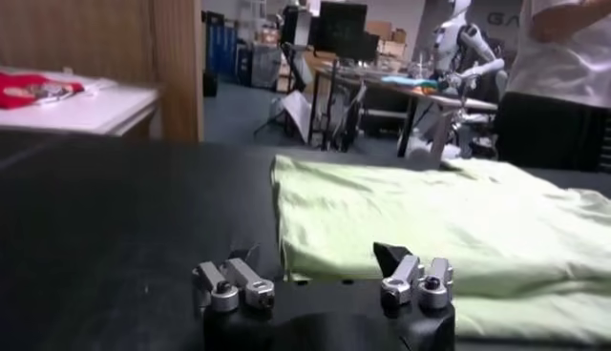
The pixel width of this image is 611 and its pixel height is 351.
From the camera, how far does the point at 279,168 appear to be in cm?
46.2

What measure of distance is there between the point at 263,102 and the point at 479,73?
10.930 feet

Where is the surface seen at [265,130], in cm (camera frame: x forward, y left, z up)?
(358.8, 46.1, 53.0)

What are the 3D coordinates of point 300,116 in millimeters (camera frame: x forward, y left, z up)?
(3323, 63, 632)

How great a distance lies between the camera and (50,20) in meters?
1.061

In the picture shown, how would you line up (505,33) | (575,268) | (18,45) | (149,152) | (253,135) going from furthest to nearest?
(505,33) > (253,135) > (18,45) > (149,152) > (575,268)

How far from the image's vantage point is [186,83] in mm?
957

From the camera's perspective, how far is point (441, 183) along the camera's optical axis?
0.493 m

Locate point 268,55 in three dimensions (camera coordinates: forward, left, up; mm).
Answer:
(6036, 723, 2328)

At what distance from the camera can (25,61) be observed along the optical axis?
108.4 centimetres

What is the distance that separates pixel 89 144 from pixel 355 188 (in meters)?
0.404

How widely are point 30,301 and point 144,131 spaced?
36.53 inches

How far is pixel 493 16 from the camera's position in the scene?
22.531 feet

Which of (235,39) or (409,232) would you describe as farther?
(235,39)

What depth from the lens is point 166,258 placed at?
0.270 metres

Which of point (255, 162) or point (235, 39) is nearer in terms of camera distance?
point (255, 162)

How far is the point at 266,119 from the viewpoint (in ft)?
13.288

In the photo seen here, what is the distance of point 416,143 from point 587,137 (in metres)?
1.895

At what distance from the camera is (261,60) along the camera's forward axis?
6123 millimetres

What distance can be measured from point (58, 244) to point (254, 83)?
6.405 meters

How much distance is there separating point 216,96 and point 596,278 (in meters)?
5.146

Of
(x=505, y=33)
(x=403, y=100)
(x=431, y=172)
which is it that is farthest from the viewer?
(x=505, y=33)

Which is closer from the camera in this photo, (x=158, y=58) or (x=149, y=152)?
(x=149, y=152)
